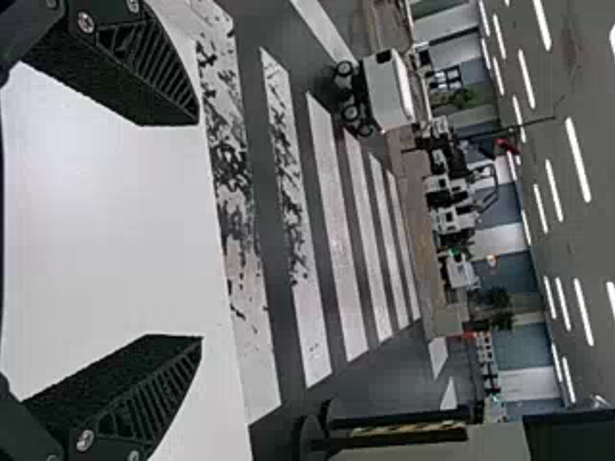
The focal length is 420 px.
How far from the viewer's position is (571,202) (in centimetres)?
650.6

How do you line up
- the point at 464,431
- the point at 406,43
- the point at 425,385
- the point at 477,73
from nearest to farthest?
the point at 464,431
the point at 425,385
the point at 406,43
the point at 477,73

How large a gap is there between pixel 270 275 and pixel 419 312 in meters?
4.417

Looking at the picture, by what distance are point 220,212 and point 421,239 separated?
563.3cm

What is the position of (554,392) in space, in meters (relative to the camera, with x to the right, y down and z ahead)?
(7.666, 5.067, 12.169)

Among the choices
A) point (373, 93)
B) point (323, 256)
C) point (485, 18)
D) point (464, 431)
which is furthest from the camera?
point (485, 18)

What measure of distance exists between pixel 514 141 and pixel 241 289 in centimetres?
540.3

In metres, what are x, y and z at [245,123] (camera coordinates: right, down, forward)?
(-0.355, -0.620, 2.473)

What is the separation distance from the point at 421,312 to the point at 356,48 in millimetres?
4013

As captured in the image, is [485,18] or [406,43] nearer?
[406,43]

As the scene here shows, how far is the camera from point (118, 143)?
0.571 metres

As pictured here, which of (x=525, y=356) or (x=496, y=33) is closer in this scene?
(x=496, y=33)

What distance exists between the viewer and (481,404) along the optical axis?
11201 mm

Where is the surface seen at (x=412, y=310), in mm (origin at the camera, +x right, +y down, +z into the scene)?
(1488, 1130, 5791)

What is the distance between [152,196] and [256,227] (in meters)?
1.755

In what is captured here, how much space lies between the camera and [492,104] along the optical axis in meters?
13.637

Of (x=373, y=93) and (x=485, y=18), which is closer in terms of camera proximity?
(x=373, y=93)

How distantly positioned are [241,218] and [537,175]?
9081 mm

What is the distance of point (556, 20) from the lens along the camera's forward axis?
5.283m

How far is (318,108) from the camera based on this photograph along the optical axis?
374.6cm

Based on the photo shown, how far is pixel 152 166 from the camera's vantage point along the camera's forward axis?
61.8cm

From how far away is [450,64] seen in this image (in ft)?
47.176

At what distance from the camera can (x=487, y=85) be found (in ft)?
45.028
